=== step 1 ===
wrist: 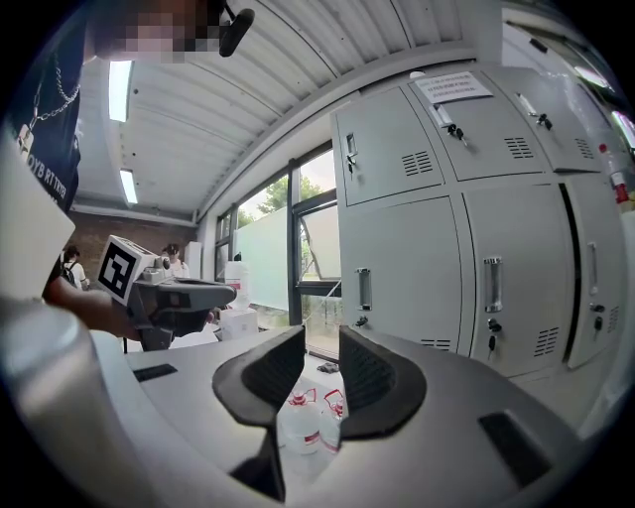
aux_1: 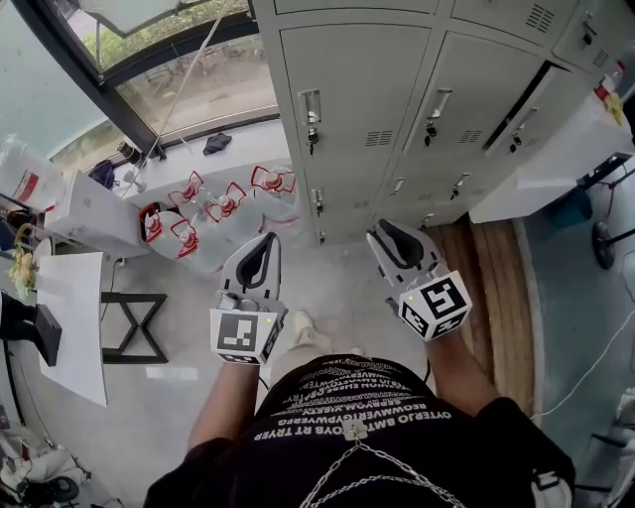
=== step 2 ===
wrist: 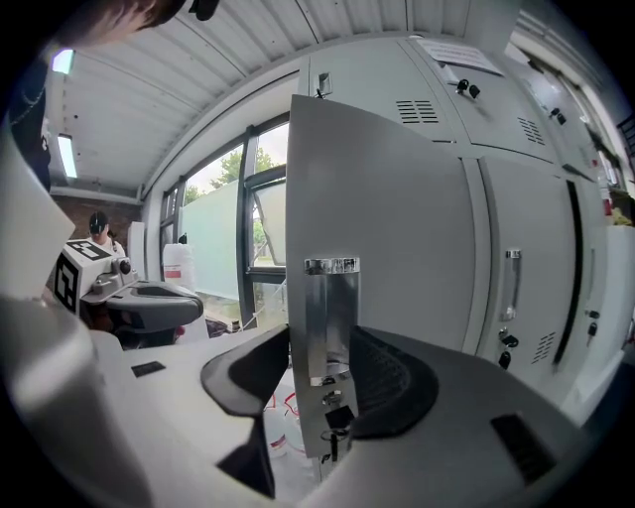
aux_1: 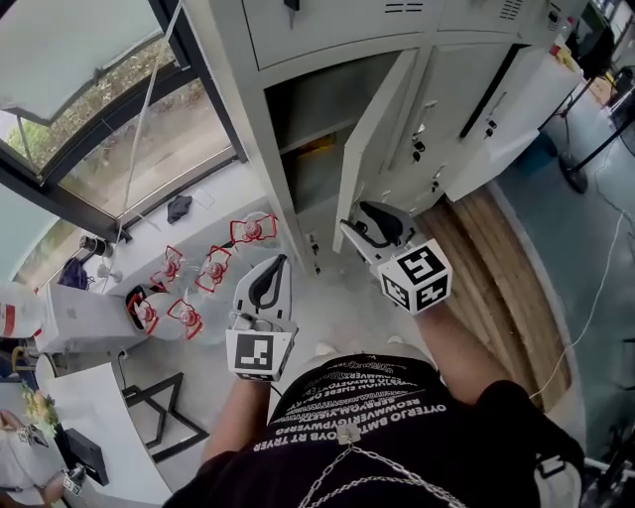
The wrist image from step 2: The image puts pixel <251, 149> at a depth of 125.6 cm.
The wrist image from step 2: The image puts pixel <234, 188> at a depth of 138.6 cm.
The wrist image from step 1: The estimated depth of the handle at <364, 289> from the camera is 37.1 cm.
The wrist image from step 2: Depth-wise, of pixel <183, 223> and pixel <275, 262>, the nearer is pixel <275, 262>.
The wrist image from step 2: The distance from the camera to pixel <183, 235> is 179.2 cm.
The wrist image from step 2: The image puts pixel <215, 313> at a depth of 163.8 cm.
